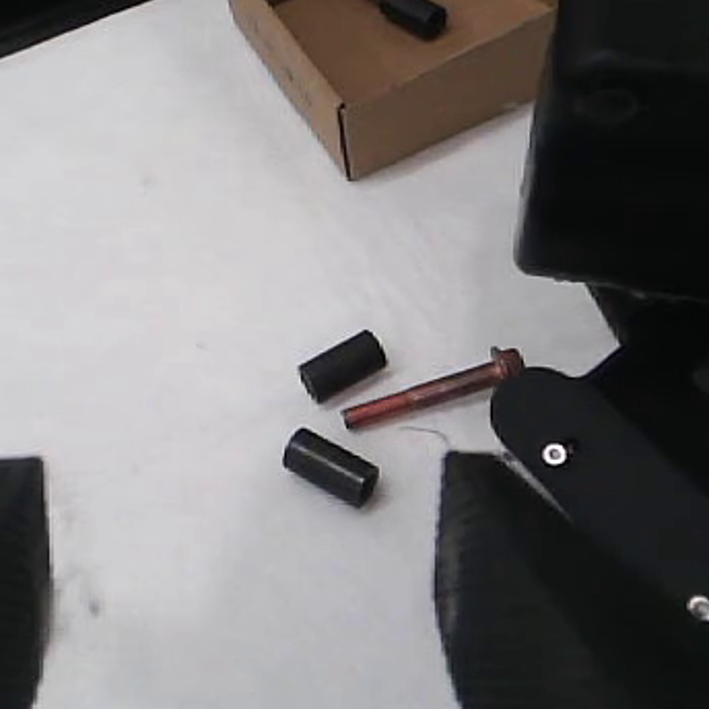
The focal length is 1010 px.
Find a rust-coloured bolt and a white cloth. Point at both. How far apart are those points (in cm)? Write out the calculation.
Rust-coloured bolt: pixel (446, 384), depth: about 39.2 cm
White cloth: pixel (75, 254), depth: about 48.9 cm
Difference across the image: about 16.5 cm
Depth difference = 48.9 - 39.2 = 9.7 cm
Total distance = sqrt(difference across the image^2 + depth difference^2) = sqrt(16.5^2 + 9.7^2) = 19.1 cm
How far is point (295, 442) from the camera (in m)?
0.38
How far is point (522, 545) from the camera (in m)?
0.09
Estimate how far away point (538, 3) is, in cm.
53.5
